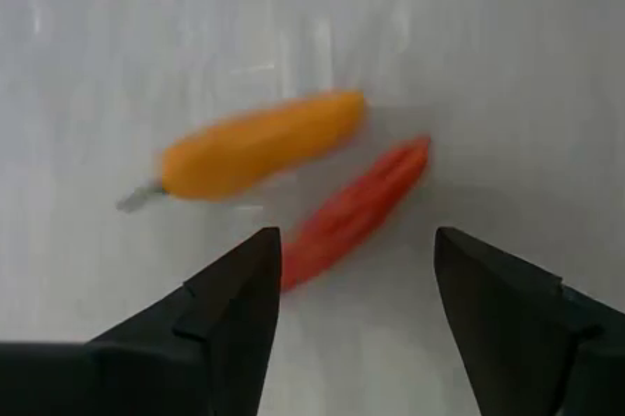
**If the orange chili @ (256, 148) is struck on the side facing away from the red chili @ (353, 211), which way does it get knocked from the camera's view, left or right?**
Right

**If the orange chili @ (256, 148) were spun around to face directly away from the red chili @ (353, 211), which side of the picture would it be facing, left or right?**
Left

